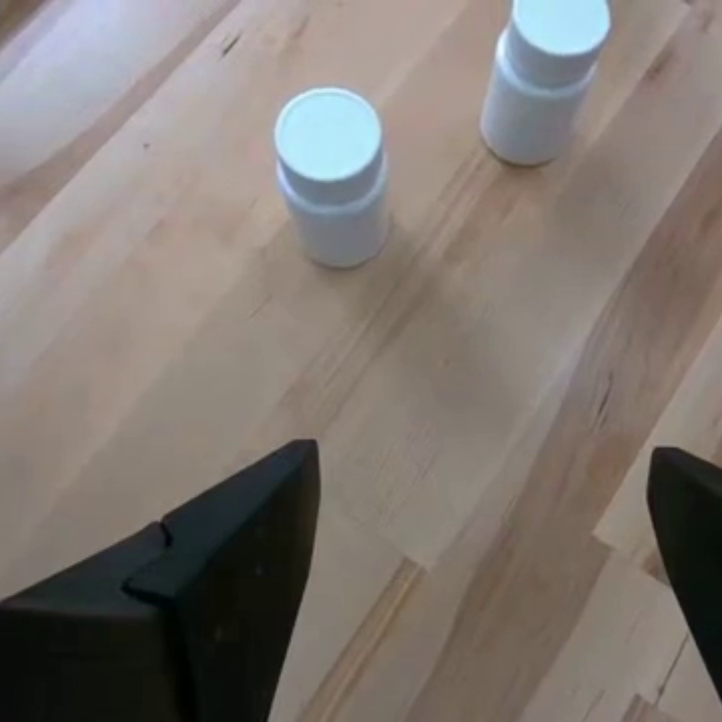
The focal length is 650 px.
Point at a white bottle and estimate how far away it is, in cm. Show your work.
Pixel: (554, 87)
Edges: (495, 60), (586, 92)
Apparent size = √((586 − 495)² + (92 − 60)²) = 96 px
Real size ≈ 3.7 cm
Distance from the camera = focal length × real size / apparent size = 650 × 3.7 / 96 = 25.1 cm
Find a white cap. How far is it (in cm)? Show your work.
Pixel: (558, 33)
Edges: (506, 42), (604, 42)
Apparent size = 604 − 506 = 98 px
Real size ≈ 3.5 cm
Distance from the camera = focal length × real size / apparent size = 650 × 3.5 / 98 = 23.2 cm
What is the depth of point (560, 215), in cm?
28.9
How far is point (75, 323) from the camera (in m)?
0.264
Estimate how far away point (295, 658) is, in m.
0.238
